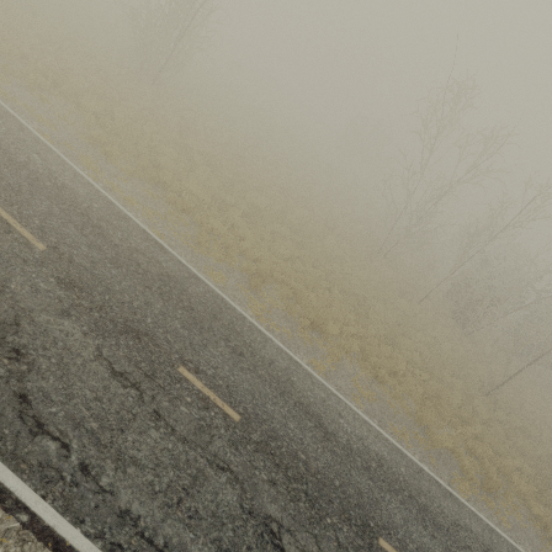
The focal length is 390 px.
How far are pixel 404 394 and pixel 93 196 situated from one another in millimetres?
12930

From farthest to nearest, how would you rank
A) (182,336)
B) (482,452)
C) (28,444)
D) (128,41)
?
(128,41), (482,452), (182,336), (28,444)

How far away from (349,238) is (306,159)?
14234mm

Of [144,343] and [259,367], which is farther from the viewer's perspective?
[259,367]

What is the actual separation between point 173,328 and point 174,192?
7.67 m

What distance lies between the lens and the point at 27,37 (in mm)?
17131

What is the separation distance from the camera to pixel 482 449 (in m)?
14.8

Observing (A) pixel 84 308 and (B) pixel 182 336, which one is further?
(B) pixel 182 336

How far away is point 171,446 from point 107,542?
5.98 feet

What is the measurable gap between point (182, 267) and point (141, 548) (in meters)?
7.38

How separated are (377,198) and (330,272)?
2592cm

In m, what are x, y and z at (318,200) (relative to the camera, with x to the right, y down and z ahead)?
(3.02, -5.34, 27.63)

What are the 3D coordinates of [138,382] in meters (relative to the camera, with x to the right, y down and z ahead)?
(-2.76, 2.14, 7.99)

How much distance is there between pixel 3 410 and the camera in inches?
245

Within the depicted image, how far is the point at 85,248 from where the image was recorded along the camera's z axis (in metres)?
9.84

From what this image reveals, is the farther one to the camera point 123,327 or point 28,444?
point 123,327

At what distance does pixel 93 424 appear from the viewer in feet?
22.6

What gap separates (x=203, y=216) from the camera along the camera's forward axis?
589 inches

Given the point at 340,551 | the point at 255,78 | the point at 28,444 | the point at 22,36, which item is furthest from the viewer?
the point at 255,78

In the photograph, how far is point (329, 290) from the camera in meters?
18.1

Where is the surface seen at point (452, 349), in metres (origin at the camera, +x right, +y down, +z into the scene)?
(9.98, 4.12, 22.20)

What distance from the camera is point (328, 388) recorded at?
39.5ft

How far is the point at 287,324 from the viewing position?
13.6 m
